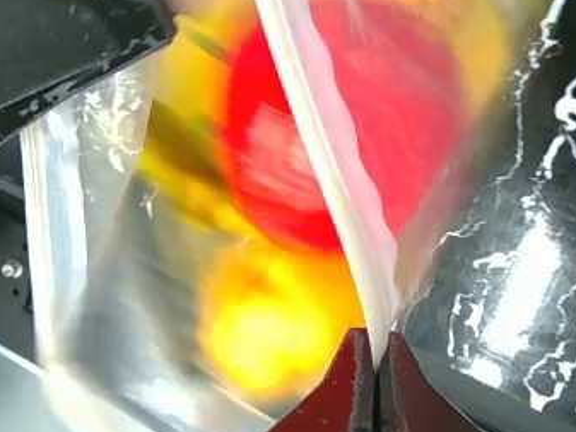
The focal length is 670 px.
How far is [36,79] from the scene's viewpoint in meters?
0.151

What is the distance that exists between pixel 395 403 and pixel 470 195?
319mm

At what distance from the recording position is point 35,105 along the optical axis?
0.154 m

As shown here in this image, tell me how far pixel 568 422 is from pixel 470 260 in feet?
0.398

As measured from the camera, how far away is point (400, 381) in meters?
0.107

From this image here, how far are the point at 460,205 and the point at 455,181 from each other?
15 millimetres

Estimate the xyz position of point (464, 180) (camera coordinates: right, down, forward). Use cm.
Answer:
(10.7, -2.2, 40.0)

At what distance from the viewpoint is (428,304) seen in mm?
422

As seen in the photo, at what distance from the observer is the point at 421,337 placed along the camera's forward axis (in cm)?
42.7

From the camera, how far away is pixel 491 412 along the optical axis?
0.417 meters

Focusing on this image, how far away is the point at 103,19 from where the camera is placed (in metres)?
0.146

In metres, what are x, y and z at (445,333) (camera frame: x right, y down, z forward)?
(0.101, 0.076, 0.420)

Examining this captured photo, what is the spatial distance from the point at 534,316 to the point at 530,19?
176mm

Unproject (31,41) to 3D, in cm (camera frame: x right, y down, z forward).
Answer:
(-5.1, -3.5, 14.5)

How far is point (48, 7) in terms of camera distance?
5.56 inches

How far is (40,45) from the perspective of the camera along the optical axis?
0.146 metres
